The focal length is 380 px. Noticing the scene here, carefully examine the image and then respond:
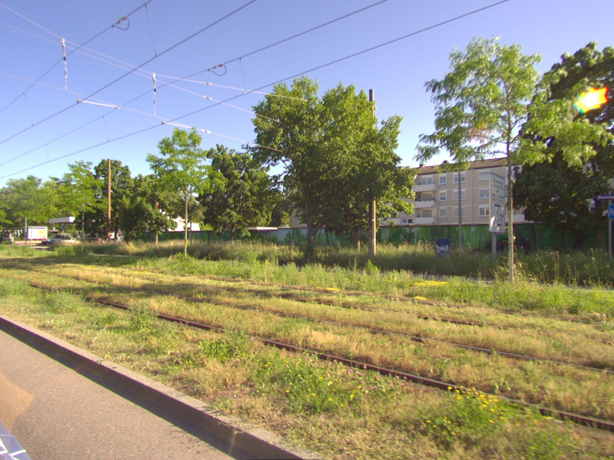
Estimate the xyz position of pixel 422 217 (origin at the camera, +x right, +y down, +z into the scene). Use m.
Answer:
(20.70, -2.22, 69.74)

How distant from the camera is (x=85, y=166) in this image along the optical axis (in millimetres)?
24777

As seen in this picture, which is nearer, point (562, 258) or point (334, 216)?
point (562, 258)

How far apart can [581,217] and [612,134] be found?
1601 cm

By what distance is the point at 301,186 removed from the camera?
2293 centimetres

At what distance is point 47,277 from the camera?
43.0 ft

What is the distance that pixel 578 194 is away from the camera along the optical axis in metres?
19.0

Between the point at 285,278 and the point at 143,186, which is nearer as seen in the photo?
the point at 285,278

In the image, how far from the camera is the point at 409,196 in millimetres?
30429

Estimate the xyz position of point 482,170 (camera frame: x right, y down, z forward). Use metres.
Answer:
(28.61, -9.40, 63.86)

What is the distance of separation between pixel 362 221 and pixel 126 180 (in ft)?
132

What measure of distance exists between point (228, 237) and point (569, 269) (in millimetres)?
34386

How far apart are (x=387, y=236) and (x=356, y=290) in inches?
851

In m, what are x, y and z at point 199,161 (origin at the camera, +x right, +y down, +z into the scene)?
(-5.09, -3.16, 17.88)

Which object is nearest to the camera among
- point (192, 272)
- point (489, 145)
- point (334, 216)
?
point (489, 145)

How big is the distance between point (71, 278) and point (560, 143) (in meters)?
15.5

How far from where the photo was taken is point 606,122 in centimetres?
860

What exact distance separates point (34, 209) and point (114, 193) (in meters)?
24.0

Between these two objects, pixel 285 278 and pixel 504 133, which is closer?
pixel 504 133

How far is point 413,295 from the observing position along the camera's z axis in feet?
30.8

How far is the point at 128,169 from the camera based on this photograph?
55.3m

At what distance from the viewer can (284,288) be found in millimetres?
11041

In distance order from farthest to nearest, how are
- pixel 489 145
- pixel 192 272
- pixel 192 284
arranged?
pixel 192 272 > pixel 192 284 > pixel 489 145
